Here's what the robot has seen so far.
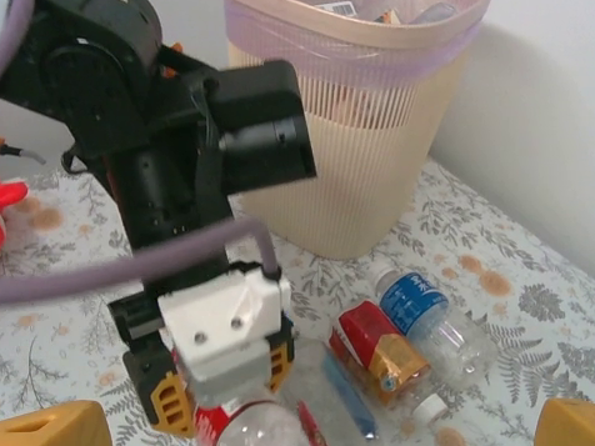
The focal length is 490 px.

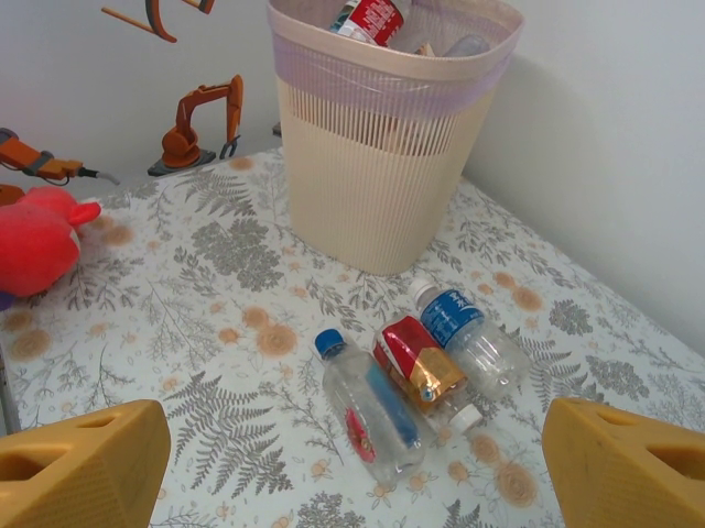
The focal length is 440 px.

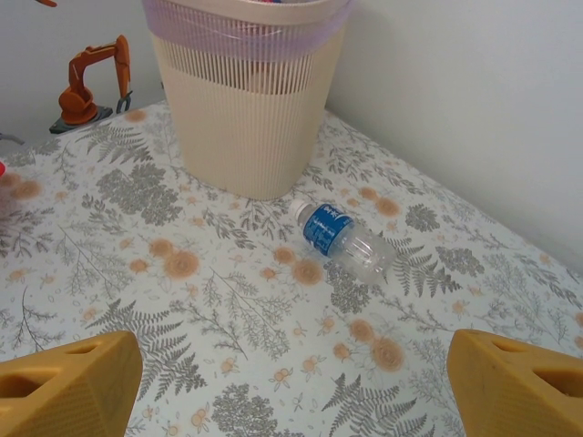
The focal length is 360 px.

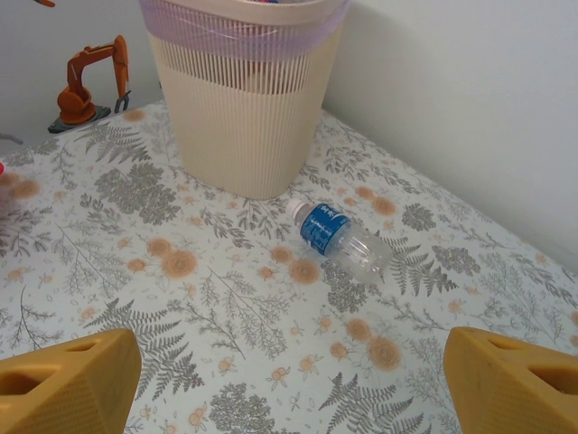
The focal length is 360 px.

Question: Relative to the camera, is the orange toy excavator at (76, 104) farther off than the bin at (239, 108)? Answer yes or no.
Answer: yes

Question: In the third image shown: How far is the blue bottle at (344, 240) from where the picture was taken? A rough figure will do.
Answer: about 48 cm

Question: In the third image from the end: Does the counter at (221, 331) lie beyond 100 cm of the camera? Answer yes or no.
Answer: no

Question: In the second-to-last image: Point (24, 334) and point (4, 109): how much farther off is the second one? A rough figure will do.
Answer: about 21 cm

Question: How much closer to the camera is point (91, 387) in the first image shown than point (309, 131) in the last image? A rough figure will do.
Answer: 7 cm

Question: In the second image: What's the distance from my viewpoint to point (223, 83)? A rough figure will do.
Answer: about 74 cm

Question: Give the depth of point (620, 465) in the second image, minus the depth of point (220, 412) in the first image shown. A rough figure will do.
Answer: -22 cm

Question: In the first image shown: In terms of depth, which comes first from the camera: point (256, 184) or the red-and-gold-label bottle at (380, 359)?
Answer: point (256, 184)

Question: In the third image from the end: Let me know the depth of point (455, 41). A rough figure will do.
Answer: about 57 cm

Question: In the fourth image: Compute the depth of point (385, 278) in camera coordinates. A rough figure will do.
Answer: about 51 cm

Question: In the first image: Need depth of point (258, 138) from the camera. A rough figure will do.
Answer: about 28 cm

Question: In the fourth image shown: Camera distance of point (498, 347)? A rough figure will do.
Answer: about 8 cm

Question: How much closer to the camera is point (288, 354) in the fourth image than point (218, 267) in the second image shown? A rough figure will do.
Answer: 15 cm

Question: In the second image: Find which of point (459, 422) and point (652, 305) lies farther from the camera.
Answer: point (652, 305)

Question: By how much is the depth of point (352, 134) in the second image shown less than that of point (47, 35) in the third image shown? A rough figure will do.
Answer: 15 cm

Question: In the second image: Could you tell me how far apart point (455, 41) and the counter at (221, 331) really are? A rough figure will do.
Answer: about 48 cm

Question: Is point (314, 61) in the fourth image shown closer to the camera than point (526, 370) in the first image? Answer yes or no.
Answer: yes

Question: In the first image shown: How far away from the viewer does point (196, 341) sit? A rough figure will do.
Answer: about 25 cm

